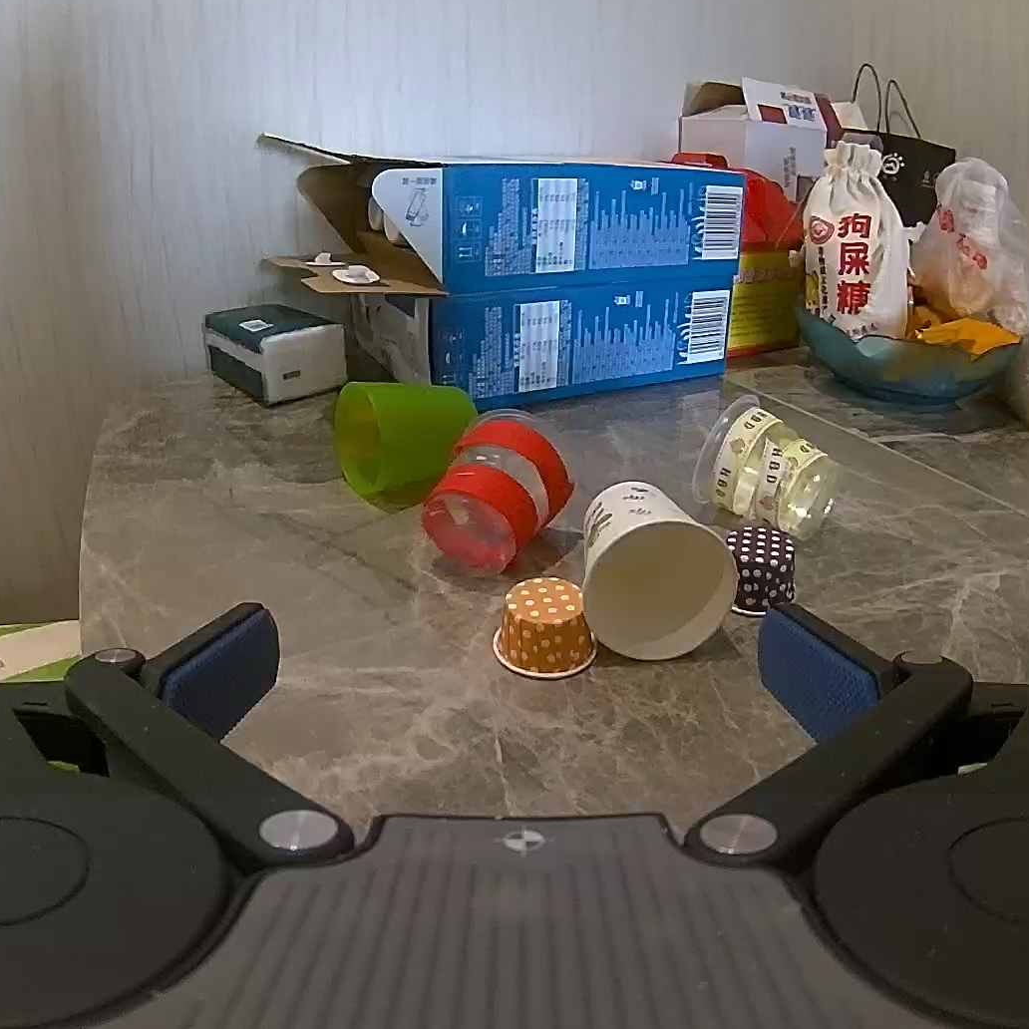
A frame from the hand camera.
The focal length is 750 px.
If a divider is placed between the white paper cup at x=657, y=571 and the green cup at x=398, y=452, on which side of it in the image does the white paper cup at x=657, y=571 end up, right or left?
A: left
B: right
-> B
If objects were handed over in order from the top of the image to the bottom, which of the orange dotted cupcake liner or the green cup at x=398, y=452 would be handed over first?
A: the orange dotted cupcake liner
B: the green cup
-> B
A person stands across from the camera looking straight at it. To that person, is the white paper cup at x=657, y=571 on the right or left side of the green cup at x=398, y=452?
A: left
B: right
-> A
